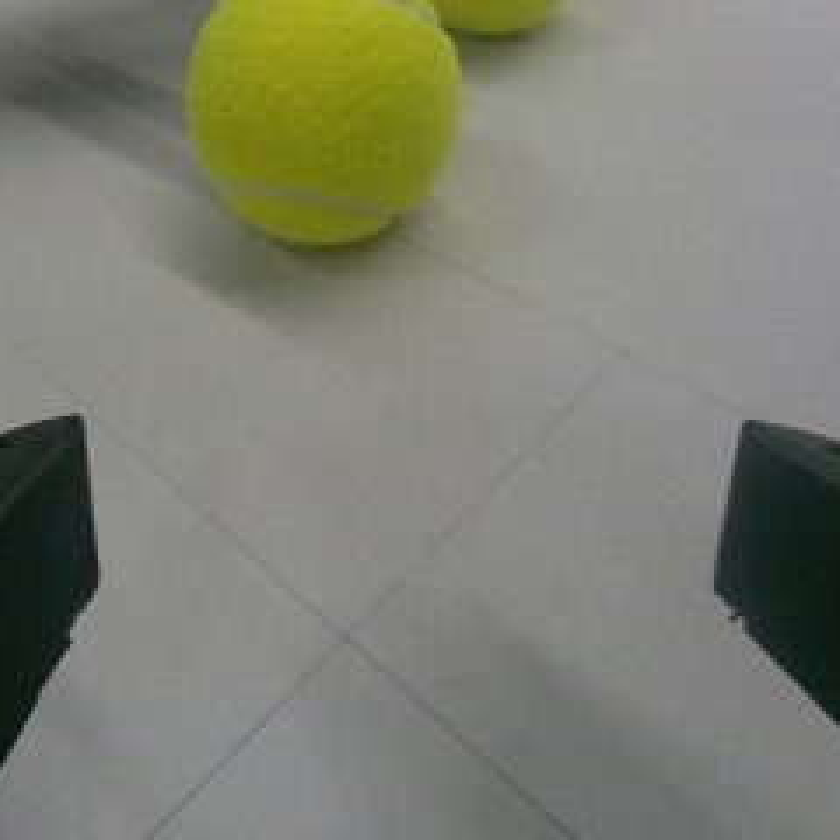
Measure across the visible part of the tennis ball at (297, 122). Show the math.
Actual span ≈ 6.3 cm
Edges: (190, 122), (460, 122)
Span in the image = 460 - 190 = 270 px
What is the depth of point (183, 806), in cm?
11.8
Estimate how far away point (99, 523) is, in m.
0.153
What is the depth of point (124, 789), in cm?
12.0
